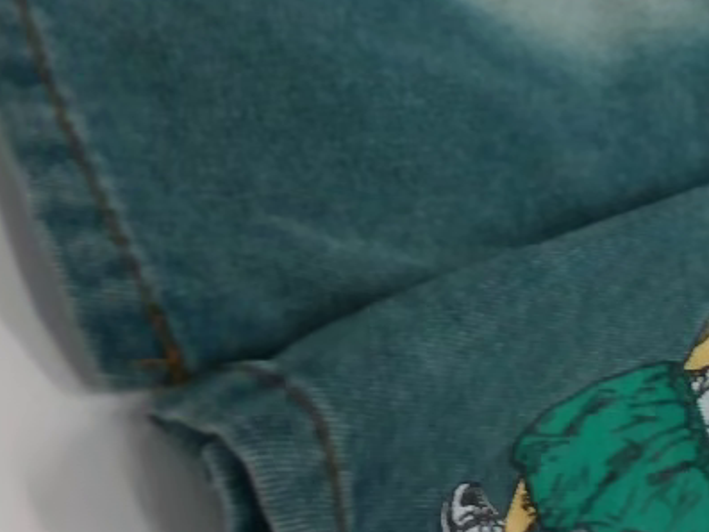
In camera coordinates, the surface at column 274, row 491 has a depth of 18.6 cm.
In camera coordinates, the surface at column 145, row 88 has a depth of 22.2 cm.
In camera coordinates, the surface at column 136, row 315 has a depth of 19.9 cm.
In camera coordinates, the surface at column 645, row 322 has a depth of 24.8 cm.
